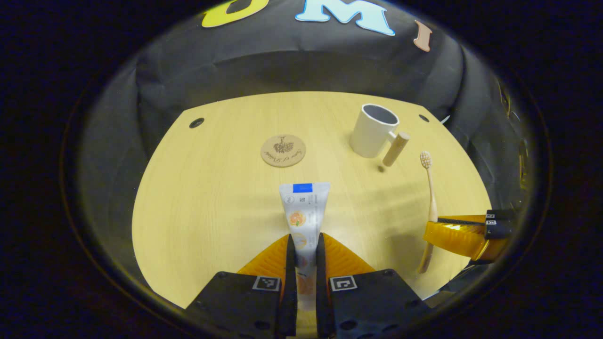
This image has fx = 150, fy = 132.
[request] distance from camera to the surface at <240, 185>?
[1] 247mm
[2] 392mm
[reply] [1] 247mm
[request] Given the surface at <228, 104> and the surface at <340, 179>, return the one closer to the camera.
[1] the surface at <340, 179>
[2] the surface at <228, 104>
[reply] [1] the surface at <340, 179>
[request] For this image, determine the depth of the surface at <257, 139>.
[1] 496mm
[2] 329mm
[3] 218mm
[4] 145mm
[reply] [2] 329mm
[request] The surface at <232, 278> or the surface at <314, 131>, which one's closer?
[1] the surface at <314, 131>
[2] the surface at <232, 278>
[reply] [2] the surface at <232, 278>
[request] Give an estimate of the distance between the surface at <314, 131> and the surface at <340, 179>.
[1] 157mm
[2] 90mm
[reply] [1] 157mm
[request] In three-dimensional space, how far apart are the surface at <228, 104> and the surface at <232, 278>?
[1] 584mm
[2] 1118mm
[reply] [1] 584mm
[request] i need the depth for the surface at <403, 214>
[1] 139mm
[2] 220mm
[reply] [2] 220mm
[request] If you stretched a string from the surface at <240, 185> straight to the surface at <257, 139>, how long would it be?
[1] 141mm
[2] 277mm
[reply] [1] 141mm
